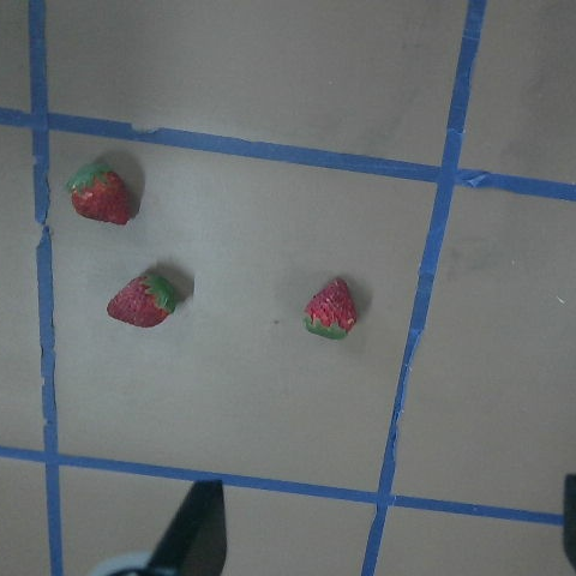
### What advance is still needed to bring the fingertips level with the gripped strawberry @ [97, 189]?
15.9 centimetres

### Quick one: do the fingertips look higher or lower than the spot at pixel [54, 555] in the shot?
higher

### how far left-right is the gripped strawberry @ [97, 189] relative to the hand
15.3 centimetres to the left

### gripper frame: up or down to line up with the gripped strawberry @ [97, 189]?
up

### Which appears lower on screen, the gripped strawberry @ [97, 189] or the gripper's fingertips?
the gripper's fingertips

